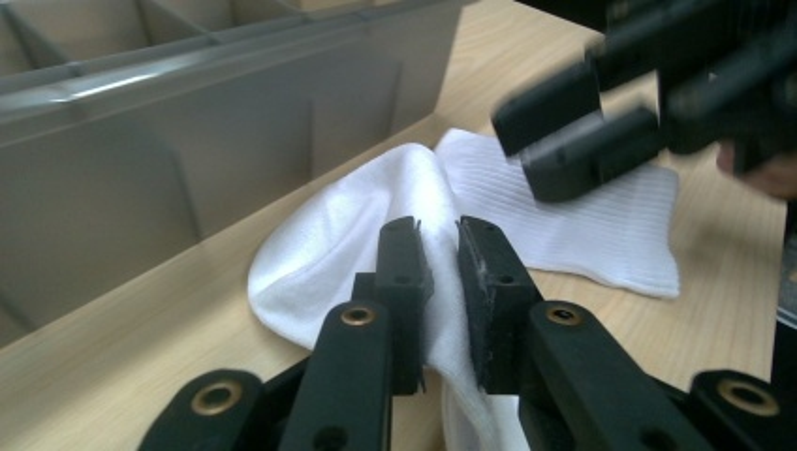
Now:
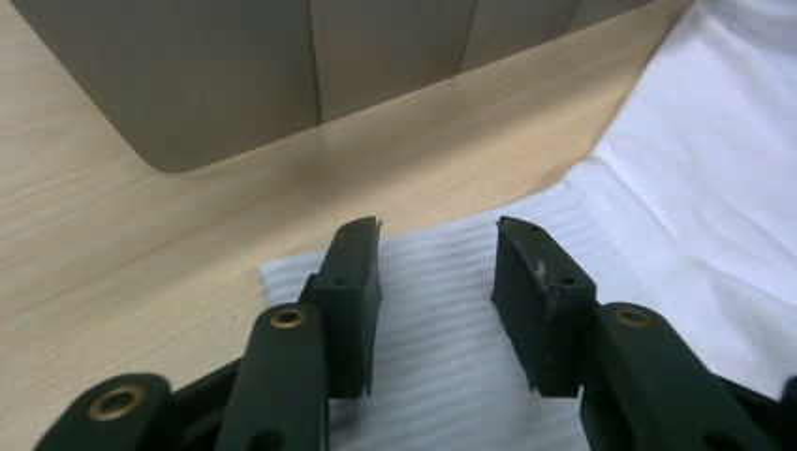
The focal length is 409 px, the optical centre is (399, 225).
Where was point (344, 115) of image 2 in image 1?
[70, 311]
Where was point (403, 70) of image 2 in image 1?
[127, 257]
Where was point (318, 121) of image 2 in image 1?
[31, 327]
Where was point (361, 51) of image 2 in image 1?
[58, 260]
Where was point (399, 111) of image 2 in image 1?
[136, 293]
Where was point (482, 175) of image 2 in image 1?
[219, 346]
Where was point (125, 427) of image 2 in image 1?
on the gripper
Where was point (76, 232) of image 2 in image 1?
out of view
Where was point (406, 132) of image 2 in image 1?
[142, 315]
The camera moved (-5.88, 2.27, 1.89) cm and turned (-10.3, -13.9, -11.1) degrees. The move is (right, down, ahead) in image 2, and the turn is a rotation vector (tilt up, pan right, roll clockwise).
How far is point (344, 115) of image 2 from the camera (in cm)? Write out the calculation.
Same point in image 1: (70, 311)
Lens distortion: small
With the camera's turn undone = (70, 311) rotated by (10.3, 13.9, 11.1) degrees = (209, 183)
Disparity in x = 209 - 344 = -135 px
Pixels from centre = 209 - 399 = -190 px
Depth = (focal length · move right - pixels from centre · move ahead) / disparity = (409 · (-5.88) - (-190) · 1.89) / (-135) = (-2404.92 - (-359.1)) / (-135) = -2045.82 / (-135) = 15.2 cm
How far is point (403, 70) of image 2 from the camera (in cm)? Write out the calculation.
Same point in image 1: (127, 257)
Lens distortion: small
With the camera's turn undone = (127, 257) rotated by (10.3, 13.9, 11.1) degrees = (256, 145)
Disparity in x = 256 - 403 = -147 px
Pixels from centre = 256 - 399 = -143 px
Depth = (focal length · move right - pixels from centre · move ahead) / disparity = (409 · (-5.88) - (-143) · 1.89) / (-147) = (-2404.92 - (-270.27)) / (-147) = -2134.65 / (-147) = 14.5 cm
